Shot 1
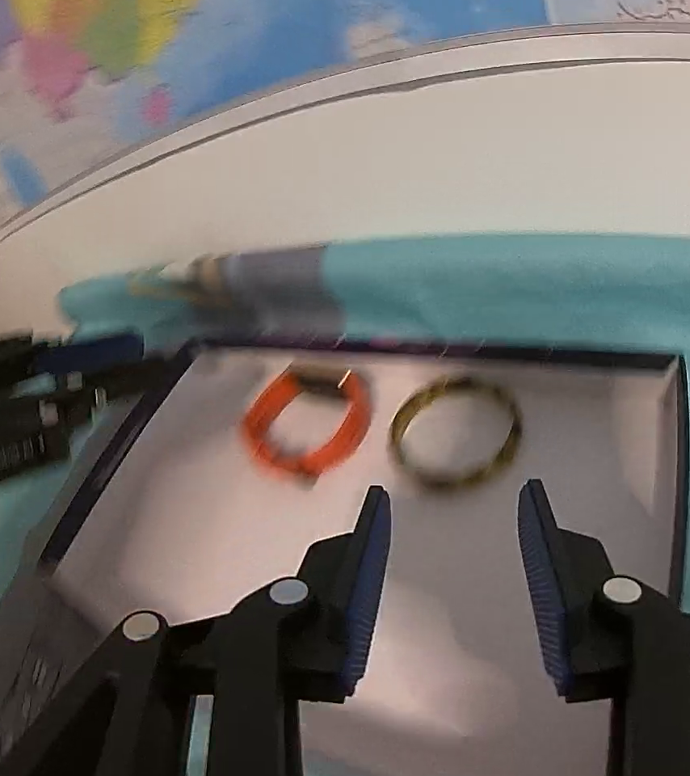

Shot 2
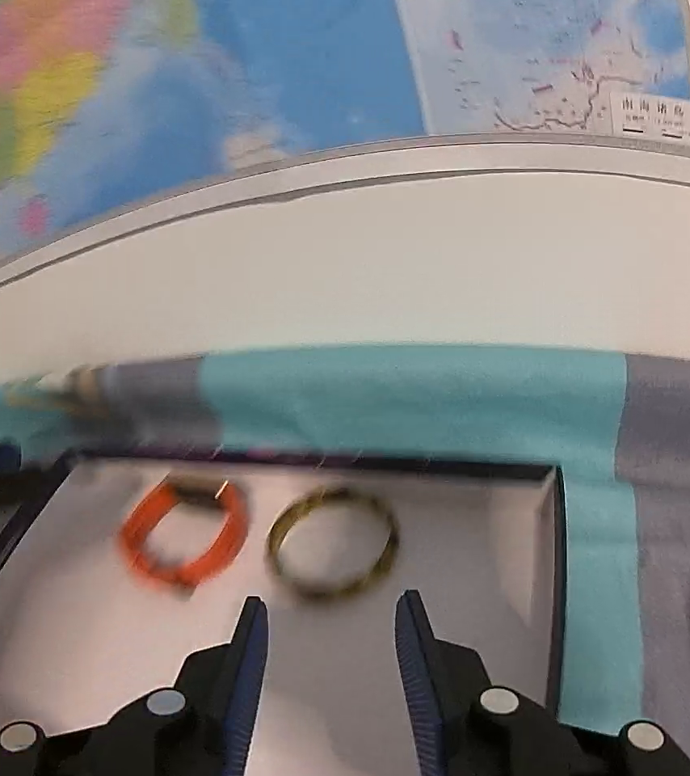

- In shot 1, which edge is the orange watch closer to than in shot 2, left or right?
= right
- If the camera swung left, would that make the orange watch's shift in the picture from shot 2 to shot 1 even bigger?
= yes
